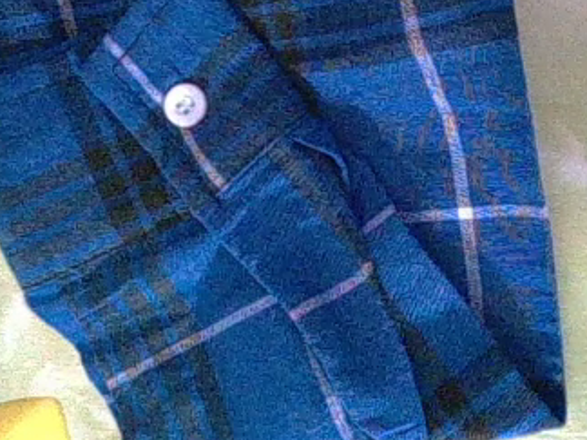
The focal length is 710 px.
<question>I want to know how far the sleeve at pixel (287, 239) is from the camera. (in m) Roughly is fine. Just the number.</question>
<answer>0.19</answer>
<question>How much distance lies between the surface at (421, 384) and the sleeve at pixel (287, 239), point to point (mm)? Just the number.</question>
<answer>52</answer>
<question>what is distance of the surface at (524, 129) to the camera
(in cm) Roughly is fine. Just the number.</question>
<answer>17</answer>
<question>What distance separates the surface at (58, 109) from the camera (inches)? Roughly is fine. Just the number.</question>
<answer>8</answer>
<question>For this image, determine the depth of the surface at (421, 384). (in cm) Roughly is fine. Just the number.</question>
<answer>19</answer>
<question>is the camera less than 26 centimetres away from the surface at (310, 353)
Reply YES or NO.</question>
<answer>YES.</answer>
